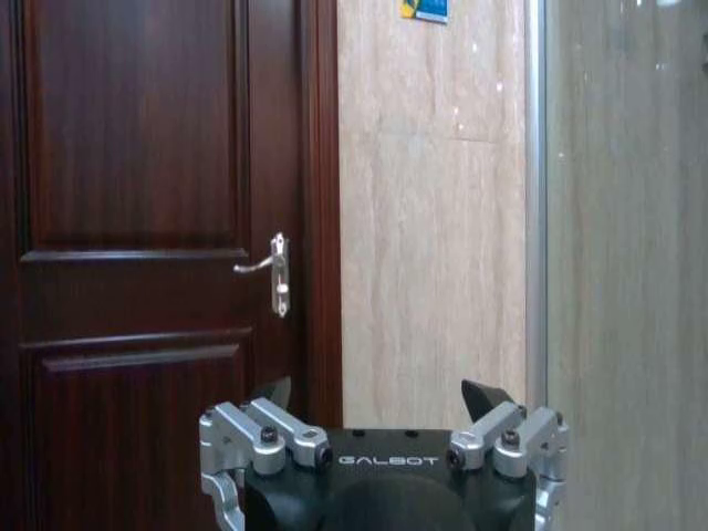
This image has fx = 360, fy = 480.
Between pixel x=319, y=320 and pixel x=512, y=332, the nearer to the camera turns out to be pixel x=319, y=320.
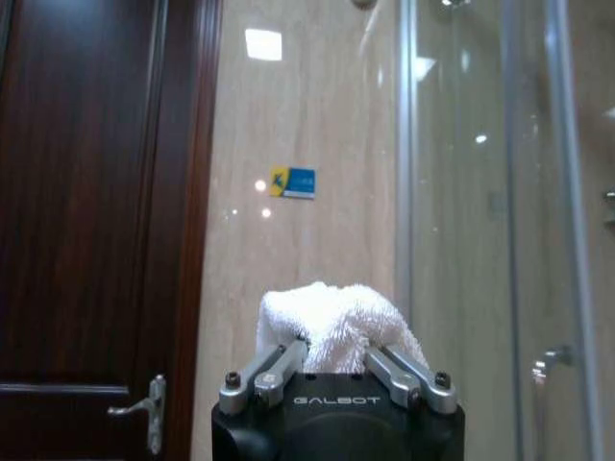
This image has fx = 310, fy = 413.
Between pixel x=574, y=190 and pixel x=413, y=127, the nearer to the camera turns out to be pixel x=574, y=190.
